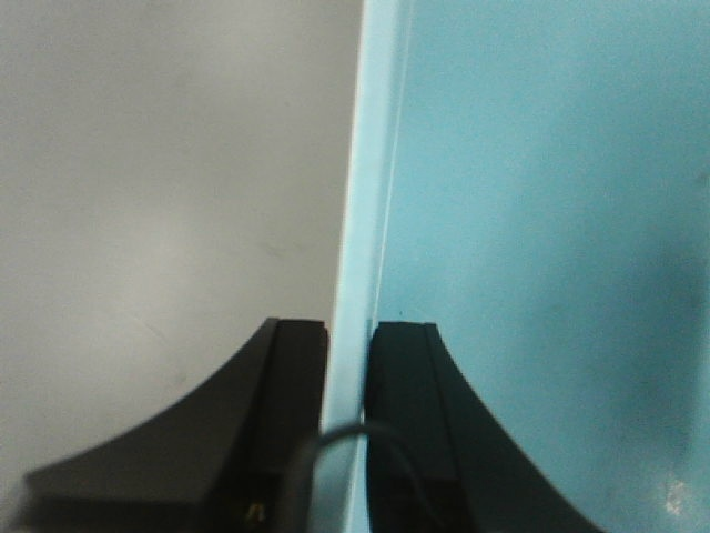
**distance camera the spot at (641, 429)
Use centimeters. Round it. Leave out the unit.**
21

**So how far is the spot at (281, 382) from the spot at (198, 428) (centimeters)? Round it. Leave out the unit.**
2

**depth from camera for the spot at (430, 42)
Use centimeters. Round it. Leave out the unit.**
25

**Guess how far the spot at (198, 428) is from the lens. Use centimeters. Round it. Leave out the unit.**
7

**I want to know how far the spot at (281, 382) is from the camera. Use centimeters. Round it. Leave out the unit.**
9

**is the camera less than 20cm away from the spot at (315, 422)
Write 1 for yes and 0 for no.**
1

